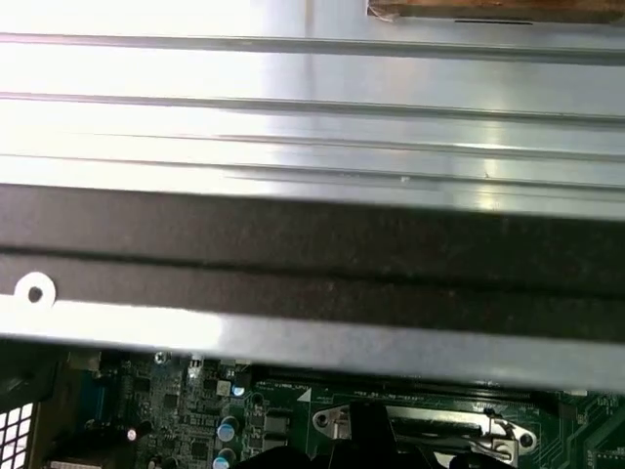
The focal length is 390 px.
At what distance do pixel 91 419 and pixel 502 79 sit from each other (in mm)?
273

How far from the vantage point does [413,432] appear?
0.180 meters

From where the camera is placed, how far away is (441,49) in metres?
0.208

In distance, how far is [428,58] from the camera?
20.8cm

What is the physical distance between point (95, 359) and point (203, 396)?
2.09 inches

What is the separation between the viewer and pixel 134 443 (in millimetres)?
183

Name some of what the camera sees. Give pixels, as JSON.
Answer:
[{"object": "case wall", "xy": [312, 254]}]

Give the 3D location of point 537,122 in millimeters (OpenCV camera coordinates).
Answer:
(121, -63, 206)

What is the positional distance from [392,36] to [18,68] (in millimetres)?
209

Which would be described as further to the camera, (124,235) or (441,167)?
(441,167)

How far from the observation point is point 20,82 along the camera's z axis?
21.5 cm

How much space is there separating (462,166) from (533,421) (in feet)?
0.431

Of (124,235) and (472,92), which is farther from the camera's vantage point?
(472,92)

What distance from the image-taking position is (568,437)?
0.590 ft

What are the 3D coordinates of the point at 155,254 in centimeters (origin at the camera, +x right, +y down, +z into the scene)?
(-1.9, 0.2, 4.6)

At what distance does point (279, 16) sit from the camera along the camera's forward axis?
210mm

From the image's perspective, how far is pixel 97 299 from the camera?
0.047m
